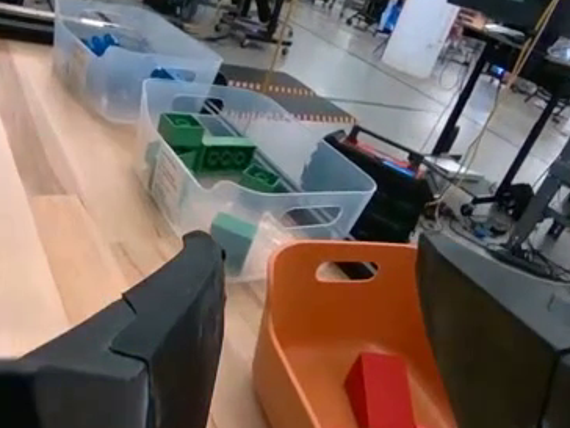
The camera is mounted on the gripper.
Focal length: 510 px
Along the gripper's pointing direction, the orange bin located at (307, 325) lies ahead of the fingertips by 6.6 inches.
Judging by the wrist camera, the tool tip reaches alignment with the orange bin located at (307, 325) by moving down.
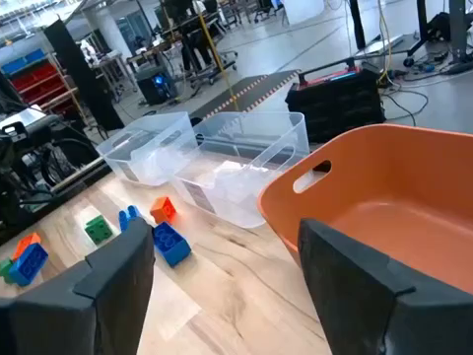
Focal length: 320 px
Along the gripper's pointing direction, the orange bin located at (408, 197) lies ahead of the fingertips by 6.9 inches.
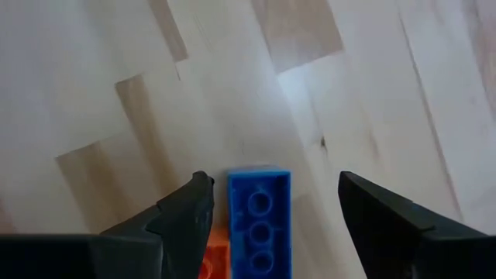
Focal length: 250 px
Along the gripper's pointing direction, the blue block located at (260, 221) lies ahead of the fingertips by 0.4 inches.
